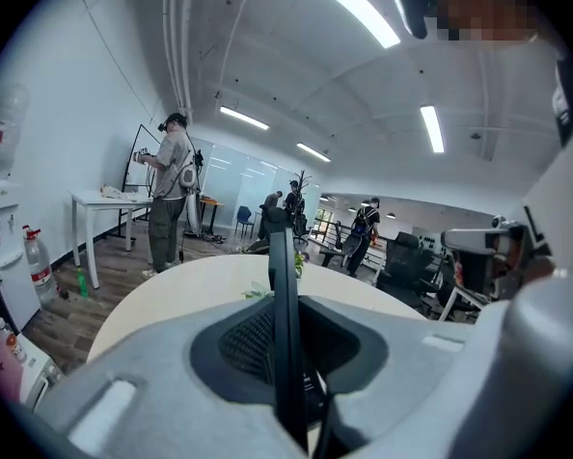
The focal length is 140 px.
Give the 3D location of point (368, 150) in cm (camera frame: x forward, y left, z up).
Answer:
(438.2, -288.2, 277.6)

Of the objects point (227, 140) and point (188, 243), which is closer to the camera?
point (188, 243)

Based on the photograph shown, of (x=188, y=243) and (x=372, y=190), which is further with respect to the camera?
(x=372, y=190)

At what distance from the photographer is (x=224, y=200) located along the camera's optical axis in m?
4.180

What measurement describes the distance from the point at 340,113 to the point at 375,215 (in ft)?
9.046

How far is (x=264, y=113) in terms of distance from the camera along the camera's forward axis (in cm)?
354.7

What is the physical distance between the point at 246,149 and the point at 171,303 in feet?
15.777

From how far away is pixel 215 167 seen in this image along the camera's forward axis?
150.74 inches

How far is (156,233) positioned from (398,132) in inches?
204.39

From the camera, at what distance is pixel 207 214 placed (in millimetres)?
3900

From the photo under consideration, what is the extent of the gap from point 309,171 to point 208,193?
12.312 ft

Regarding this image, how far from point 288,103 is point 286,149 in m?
1.735

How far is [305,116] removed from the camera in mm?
3540

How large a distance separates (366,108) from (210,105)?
415.4 cm

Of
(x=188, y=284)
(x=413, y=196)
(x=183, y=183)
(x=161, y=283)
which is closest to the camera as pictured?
(x=161, y=283)

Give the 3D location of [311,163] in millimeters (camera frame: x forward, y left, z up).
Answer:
(5418, -973, 2617)

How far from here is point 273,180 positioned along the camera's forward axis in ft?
15.958

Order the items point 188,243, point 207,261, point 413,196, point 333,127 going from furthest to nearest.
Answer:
point 333,127 → point 413,196 → point 188,243 → point 207,261

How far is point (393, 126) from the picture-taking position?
271.1 centimetres

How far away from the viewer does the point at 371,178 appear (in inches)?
167.84

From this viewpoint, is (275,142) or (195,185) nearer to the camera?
(195,185)

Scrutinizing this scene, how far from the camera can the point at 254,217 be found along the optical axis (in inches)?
180.08

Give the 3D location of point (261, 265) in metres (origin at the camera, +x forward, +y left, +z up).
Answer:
(0.652, 0.112, -0.166)
